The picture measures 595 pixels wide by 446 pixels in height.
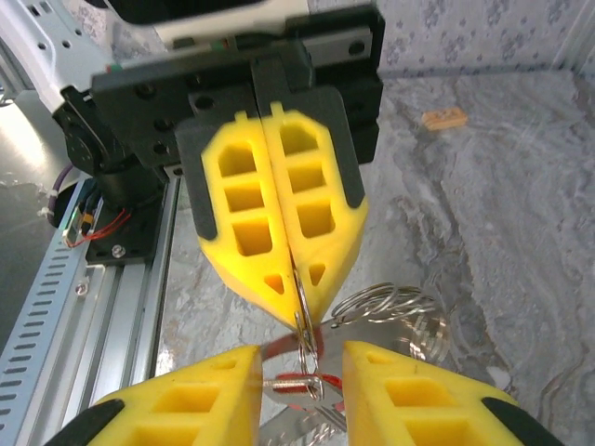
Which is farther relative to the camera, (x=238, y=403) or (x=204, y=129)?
(x=204, y=129)

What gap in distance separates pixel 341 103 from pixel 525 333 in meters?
0.328

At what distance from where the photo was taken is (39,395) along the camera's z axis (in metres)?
0.296

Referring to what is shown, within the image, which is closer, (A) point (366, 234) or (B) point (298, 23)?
(B) point (298, 23)

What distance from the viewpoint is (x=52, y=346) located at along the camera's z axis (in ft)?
1.062

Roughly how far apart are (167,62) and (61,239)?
371 mm

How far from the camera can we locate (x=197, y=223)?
4.11 inches

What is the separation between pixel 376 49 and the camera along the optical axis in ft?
0.448

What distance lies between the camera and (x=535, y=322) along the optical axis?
34.1 cm

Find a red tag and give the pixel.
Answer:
(334, 381)

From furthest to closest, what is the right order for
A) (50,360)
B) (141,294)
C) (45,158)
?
(45,158), (141,294), (50,360)

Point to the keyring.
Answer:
(304,308)

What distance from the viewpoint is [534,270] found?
0.380 m

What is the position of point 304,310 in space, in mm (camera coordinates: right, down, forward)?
(2, 24, 102)

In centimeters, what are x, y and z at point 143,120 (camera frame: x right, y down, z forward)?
(-5.4, -3.6, 12.6)

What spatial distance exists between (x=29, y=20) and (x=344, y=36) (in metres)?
0.305

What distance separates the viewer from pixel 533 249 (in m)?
0.399

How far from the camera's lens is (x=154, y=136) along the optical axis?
0.132m

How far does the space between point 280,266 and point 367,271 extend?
0.951 ft
